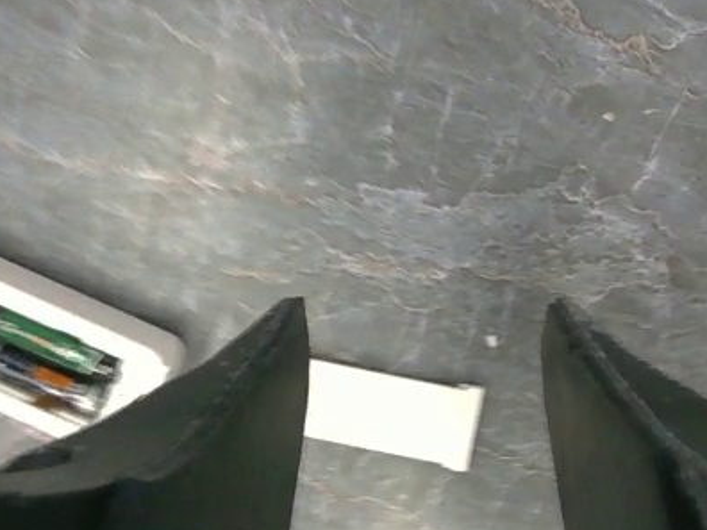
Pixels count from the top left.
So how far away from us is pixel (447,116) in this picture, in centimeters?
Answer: 22.7 centimeters
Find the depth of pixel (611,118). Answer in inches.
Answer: 8.7 inches
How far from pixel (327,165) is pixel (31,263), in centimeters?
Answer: 9.6 centimeters
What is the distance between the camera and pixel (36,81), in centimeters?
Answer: 23.9 centimeters
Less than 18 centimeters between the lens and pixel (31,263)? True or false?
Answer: false
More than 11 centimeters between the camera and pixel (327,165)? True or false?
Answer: true
